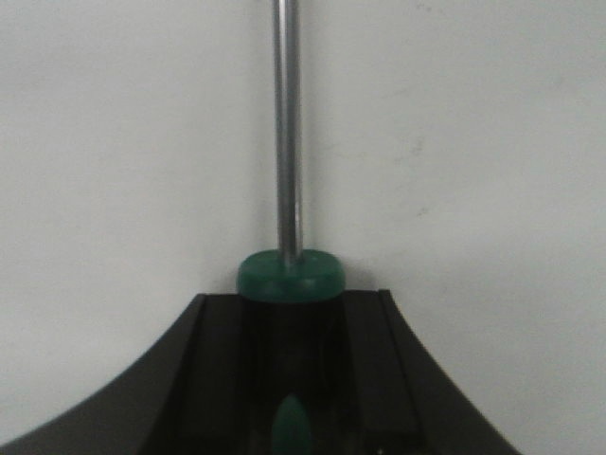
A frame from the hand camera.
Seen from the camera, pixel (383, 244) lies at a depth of 120 mm.
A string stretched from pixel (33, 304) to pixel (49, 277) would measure 9 mm.
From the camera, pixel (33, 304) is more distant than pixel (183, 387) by 47 mm.
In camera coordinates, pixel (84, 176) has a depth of 115 mm.
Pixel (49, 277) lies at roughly 122 mm from the camera.
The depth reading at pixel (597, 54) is 109 mm.
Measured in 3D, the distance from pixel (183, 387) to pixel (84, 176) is 63 mm.
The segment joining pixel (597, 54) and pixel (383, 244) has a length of 67 mm.
